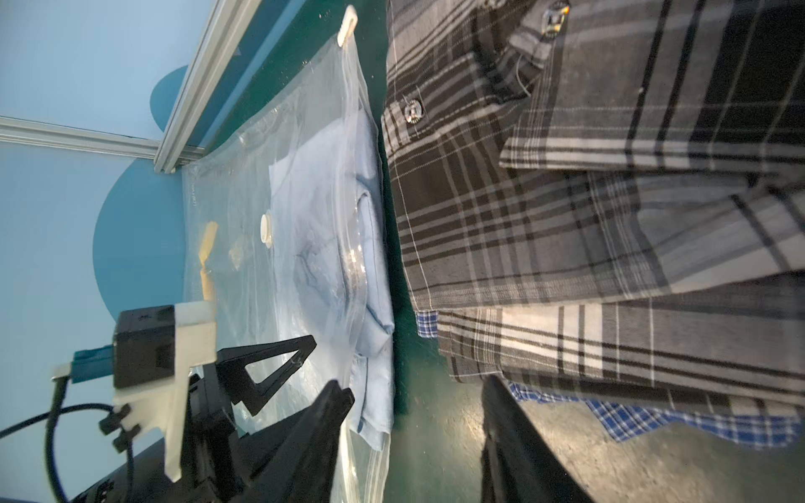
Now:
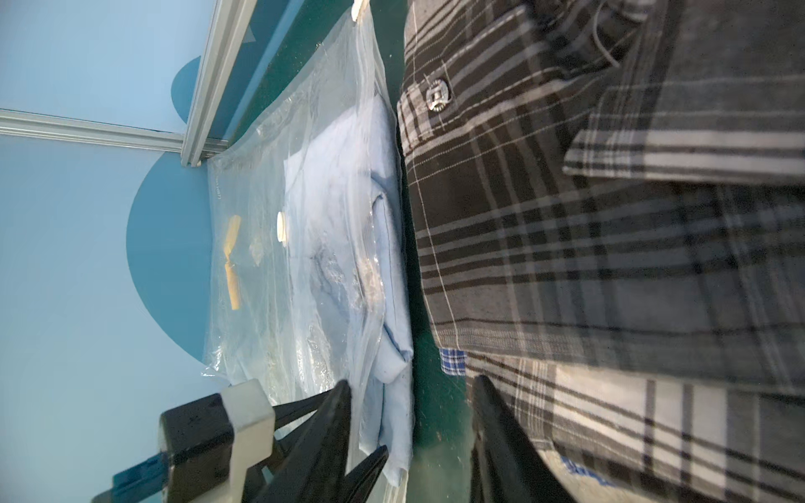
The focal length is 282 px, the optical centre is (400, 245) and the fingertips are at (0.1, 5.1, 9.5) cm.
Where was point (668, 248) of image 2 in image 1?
[562, 213]
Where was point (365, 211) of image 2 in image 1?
[350, 208]
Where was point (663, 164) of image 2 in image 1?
[556, 159]
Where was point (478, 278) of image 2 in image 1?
[445, 250]
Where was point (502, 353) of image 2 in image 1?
[464, 306]
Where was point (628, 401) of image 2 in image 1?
[548, 325]
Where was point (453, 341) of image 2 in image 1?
[427, 303]
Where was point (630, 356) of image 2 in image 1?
[546, 291]
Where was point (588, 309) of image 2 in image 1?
[520, 262]
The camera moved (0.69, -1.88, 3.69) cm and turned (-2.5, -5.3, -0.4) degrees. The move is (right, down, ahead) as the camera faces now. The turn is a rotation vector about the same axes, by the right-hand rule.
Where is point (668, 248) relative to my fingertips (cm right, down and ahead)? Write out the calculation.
Match in image 1: (562, 213)
Lens distortion: small
With the camera's turn undone = (562, 213) rotated by (2.5, 5.3, 0.4) degrees = (600, 199)
Shift in x = 600 − 668 = -68 px
Pixels from centre = 600 − 400 = 200 px
Depth = (focal length × move right − pixels from centre × move ahead) / shift = (282 × 0.69 − 200 × 3.69) / (-68) = (194.58 − 738) / (-68) = -543.42 / (-68) = 8.0 cm
Right of the camera = (x − centre x) × depth / focal length = (668 − 400) × 8.0 / 282 = 7.6 cm
Down from the camera = (y − centre y) × depth / focal length = (248 − 245) × 8.0 / 282 = 0.1 cm
From the fingertips = (right, down, depth) − fingertips = (7.6, 0.1, 8.0) − (0.1, 5.1, 9.5) = (7.5, -5.0, -1.5) cm
Between the fingers? no
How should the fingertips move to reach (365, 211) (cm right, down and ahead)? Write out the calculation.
Match in image 1: (350, 208)
Lens distortion: small
With the camera's turn undone = (350, 208) rotated by (2.5, 5.3, 0.4) degrees = (377, 196)
Shift in y = 196 − 211 = -15 px
Pixels from centre = 196 − 245 = -49 px
Depth = (focal length × move down − pixels from centre × move ahead) / shift = (282 × (-1.88) − (-49) × 3.69) / (-15) = (-530.16 − (-180.81)) / (-15) = -349.35 / (-15) = 23.3 cm
Right of the camera ≈ -2.9 cm
Down from the camera ≈ -2.6 cm
From the fingertips = (right, down, depth) − fingertips = (-2.9, -2.6, 23.3) − (0.1, 5.1, 9.5) = (-3.0, -7.7, 13.8) cm
Between the fingers? no
